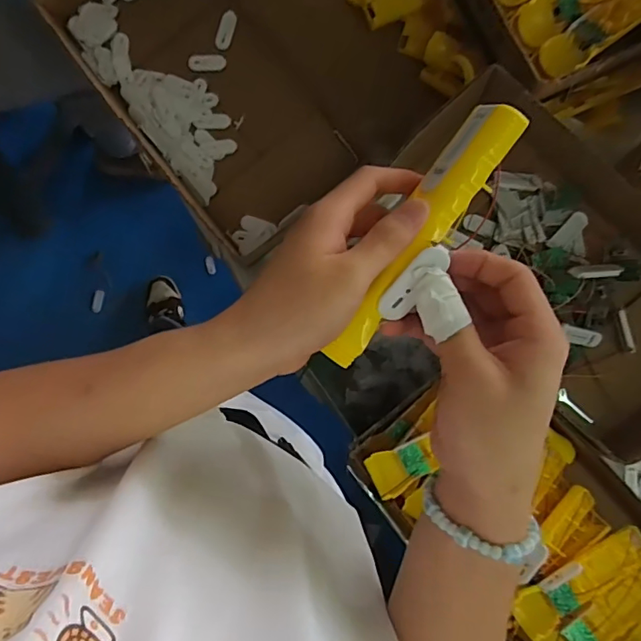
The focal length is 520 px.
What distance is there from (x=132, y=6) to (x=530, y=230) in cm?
60.0

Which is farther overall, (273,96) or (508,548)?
(273,96)

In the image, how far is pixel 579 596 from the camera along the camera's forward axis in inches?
22.36

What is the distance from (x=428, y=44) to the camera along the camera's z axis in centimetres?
72.8

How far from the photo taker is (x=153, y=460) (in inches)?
11.89

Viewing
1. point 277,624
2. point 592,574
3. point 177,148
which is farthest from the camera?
point 177,148

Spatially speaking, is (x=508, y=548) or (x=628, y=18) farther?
(x=628, y=18)

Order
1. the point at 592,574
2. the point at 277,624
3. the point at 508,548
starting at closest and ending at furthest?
the point at 277,624 < the point at 508,548 < the point at 592,574

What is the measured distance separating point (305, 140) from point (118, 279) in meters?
0.868

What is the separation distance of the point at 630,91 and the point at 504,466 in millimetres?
694

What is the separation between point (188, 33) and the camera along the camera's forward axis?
2.313 ft

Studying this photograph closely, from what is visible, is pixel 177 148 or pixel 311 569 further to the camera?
pixel 177 148

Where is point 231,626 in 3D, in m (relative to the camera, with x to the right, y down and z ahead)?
(-0.040, 0.135, 0.225)

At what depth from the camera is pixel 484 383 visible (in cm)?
25.6

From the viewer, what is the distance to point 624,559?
0.575 metres

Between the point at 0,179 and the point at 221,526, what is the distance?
4.492ft

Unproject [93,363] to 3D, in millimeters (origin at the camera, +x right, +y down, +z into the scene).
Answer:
(-126, 24, 280)

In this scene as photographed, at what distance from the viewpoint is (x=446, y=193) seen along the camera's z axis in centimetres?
28.0

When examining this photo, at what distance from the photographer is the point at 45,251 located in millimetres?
1358

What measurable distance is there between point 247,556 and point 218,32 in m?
0.681

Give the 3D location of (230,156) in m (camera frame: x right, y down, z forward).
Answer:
(-0.122, -0.220, 0.692)

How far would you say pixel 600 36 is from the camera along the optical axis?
23.87 inches
